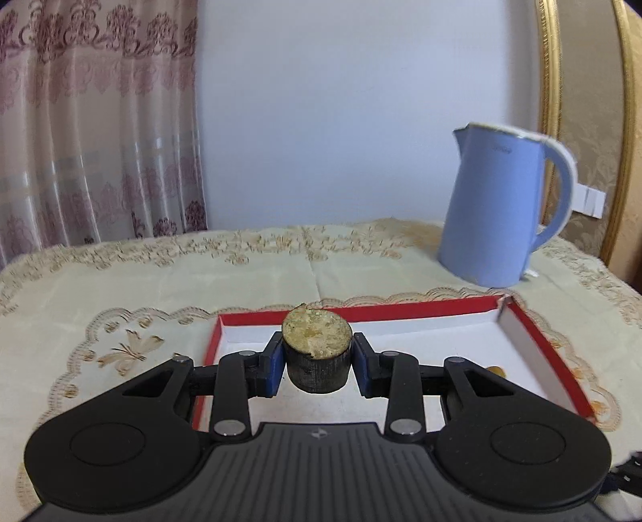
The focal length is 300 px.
What's the difference between how far the surface at column 162, row 285 is and how far the surface at column 245, row 335 is from the camera, in cm? No need to be exact.
Answer:
Close to 9 cm.
What's the difference between how far the surface at column 127, row 147 is and how far the surface at column 532, row 274 is from the camera, in cm? No need to be exact.
Answer:
Close to 43 cm.
What's the difference between how far the surface at column 337, row 164 is and how far the surface at column 264, row 394 is from the camera, in cm? No need to be exact.
Answer:
Close to 92 cm.
Estimate depth: the surface at column 188, row 113. (Unit: cm) No need to be exact.
Answer:
The camera is 102 cm from the surface at column 188, row 113.
If I drew a straight line from the surface at column 162, row 285 to the surface at column 245, row 335, how long would it be, in cm? No need to be exact.
Answer:
About 17 cm.
Estimate the real-world distance between the surface at column 337, row 164 and the surface at column 532, row 274. (Unit: cm) No need to be exact.
Answer:
They're about 78 cm apart.
